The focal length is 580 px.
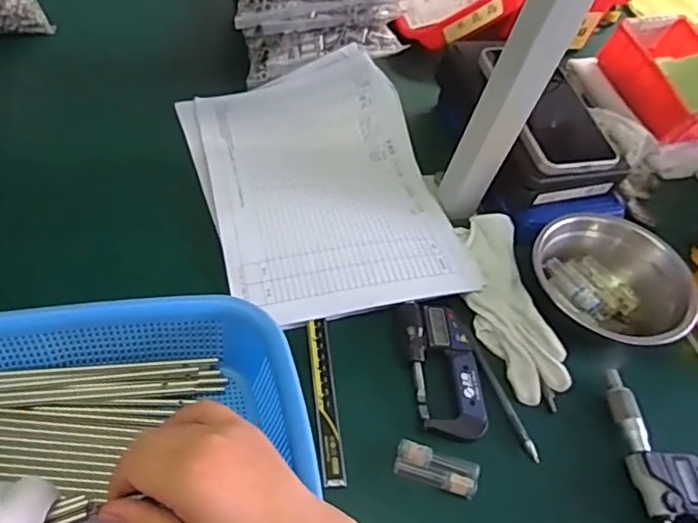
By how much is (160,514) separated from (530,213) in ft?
1.364

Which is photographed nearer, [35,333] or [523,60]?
[35,333]

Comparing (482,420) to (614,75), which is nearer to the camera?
(482,420)

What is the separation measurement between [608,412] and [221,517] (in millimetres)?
333

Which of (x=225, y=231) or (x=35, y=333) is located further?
(x=225, y=231)

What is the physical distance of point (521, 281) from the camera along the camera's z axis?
53.6cm

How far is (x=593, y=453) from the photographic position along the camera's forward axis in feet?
1.485

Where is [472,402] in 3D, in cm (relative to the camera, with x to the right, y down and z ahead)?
(9.1, 10.8, 45.3)

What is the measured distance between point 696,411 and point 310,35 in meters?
0.489

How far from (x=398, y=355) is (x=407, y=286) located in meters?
0.061

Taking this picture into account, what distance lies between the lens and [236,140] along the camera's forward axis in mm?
583

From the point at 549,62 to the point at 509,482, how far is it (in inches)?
11.99

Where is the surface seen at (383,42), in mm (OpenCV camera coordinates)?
(32, -235, 652)

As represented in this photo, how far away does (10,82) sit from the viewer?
676 mm

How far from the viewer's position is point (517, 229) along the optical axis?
1.822 ft

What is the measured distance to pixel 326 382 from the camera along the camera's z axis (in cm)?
44.9

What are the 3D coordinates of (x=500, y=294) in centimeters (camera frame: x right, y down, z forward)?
(12.2, 2.9, 50.3)

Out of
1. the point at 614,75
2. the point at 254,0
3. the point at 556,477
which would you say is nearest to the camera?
the point at 556,477

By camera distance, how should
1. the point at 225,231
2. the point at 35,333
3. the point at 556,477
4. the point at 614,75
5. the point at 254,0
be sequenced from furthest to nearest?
the point at 614,75 → the point at 254,0 → the point at 225,231 → the point at 556,477 → the point at 35,333

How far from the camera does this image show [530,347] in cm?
48.6

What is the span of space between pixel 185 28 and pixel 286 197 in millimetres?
601

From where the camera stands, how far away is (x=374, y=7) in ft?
2.034

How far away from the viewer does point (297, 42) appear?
62.2 centimetres
